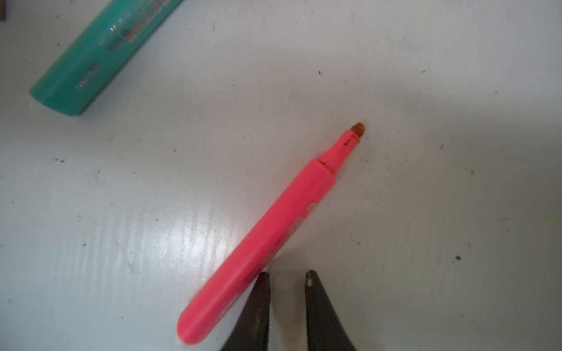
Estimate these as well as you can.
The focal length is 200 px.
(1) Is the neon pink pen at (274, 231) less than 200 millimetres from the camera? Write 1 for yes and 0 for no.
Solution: 1
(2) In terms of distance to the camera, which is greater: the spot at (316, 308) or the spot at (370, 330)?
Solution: the spot at (370, 330)
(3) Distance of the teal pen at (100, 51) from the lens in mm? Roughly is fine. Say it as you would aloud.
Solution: eighty-five millimetres
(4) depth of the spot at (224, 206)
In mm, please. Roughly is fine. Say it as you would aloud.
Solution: ninety-six millimetres
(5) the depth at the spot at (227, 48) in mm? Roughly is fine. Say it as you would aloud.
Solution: ninety-five millimetres
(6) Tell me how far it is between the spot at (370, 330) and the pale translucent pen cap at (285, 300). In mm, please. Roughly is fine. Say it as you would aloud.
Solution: forty-four millimetres
